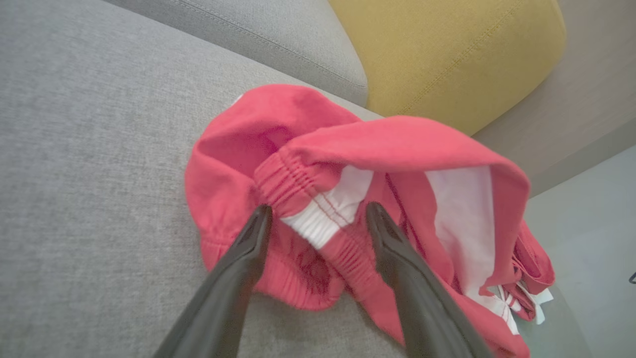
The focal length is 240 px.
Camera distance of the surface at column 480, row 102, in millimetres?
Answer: It's about 553 mm away.
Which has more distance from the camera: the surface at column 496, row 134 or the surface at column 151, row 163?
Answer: The surface at column 496, row 134 is deeper.
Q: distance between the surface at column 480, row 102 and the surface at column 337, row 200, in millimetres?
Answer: Straight line: 622 mm.
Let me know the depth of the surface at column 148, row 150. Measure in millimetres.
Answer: Around 125 mm.
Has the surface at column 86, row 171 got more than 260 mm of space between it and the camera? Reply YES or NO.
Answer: NO
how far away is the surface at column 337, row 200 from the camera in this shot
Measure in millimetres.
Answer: It's about 98 mm away.
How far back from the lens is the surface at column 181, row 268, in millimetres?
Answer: Somewhere near 105 mm.
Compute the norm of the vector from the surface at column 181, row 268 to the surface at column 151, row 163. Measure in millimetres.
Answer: They're about 57 mm apart.
